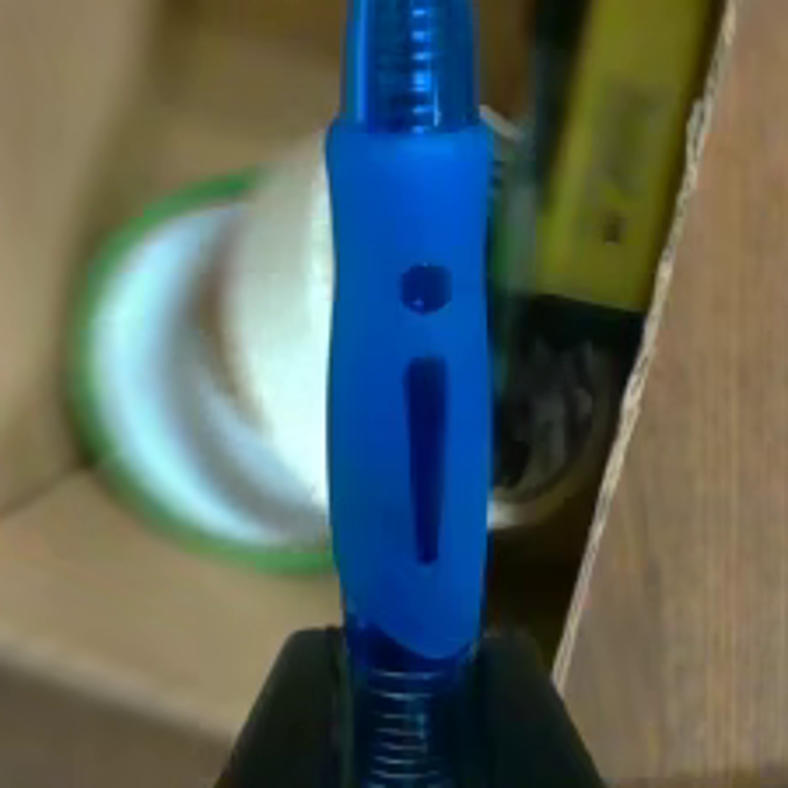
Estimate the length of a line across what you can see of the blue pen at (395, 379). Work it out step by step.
Actual size ~ 1.1 cm
Opposite edges: (330, 379), (488, 379)
Size in the image = 488 - 330 = 158 px
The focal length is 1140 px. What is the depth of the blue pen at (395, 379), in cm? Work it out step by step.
Distance = focal length * actual size / size in the image = 1140 * 1.1 / 158 = 7.9 cm
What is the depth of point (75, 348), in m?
0.259
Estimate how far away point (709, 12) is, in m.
0.235
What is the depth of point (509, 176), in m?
0.248
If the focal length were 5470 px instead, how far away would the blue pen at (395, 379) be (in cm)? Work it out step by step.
Distance = focal length * actual size / size in the image = 5470 * 1.1 / 158 = 38.1 cm
